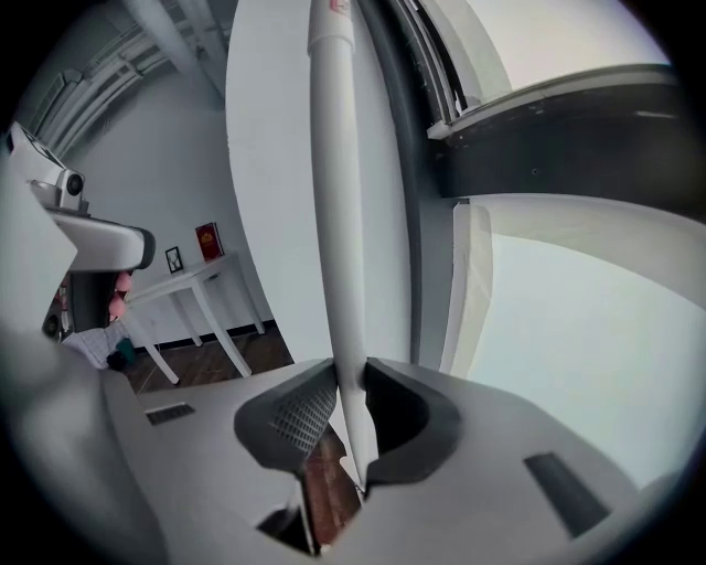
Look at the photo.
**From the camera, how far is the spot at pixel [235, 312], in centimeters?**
Approximately 128.3 centimeters

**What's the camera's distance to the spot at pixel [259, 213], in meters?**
Approximately 0.202 meters

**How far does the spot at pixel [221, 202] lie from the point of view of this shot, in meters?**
Approximately 1.001 meters

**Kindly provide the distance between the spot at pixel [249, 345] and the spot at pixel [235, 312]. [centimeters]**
Approximately 32.3 centimeters

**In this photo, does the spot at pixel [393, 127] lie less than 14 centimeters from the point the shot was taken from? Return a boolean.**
False

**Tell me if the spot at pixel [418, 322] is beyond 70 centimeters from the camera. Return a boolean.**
False

